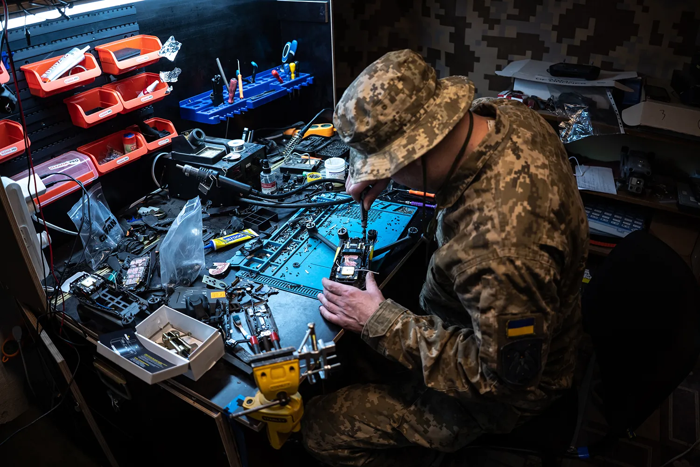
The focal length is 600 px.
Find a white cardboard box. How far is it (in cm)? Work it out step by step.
Location: (157, 355)
Edges: (97, 350), (222, 345)
Size in the image = √((222 - 97)² + (350 - 345)²) = 125 px
Real size ≈ 26.0 cm
Distance = focal length × real size / size in the image = 600 × 26.0 / 125 = 124.8 cm
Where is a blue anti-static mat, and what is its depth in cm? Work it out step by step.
Location: (313, 249)
Edges: (239, 276), (414, 207)
Size in the image = √((414 - 239)² + (276 - 207)²) = 188 px
Real size ≈ 49.0 cm
Distance = focal length × real size / size in the image = 600 × 49.0 / 188 = 156.4 cm
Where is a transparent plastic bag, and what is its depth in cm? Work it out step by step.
Location: (183, 248)
Edges: (174, 287), (194, 198)
Size in the image = √((194 - 174)² + (287 - 198)²) = 91 px
Real size ≈ 22.8 cm
Distance = focal length × real size / size in the image = 600 × 22.8 / 91 = 150.3 cm
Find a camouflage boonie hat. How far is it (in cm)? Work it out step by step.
Location: (397, 113)
Edges: (350, 151), (466, 77)
Size in the image = √((466 - 350)² + (151 - 77)²) = 138 px
Real size ≈ 26.8 cm
Distance = focal length × real size / size in the image = 600 × 26.8 / 138 = 116.5 cm
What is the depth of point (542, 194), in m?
1.153
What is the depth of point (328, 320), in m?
1.348
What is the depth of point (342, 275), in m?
1.420
